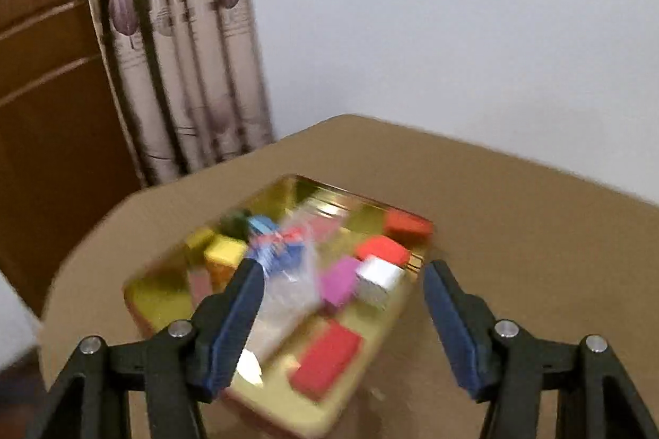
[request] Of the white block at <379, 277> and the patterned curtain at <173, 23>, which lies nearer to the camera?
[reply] the white block
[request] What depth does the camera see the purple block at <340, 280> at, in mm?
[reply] 296 millimeters
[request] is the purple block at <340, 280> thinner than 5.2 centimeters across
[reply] yes
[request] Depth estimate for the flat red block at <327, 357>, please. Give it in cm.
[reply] 22.8 centimeters
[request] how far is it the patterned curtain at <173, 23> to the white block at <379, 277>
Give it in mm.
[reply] 780 millimeters
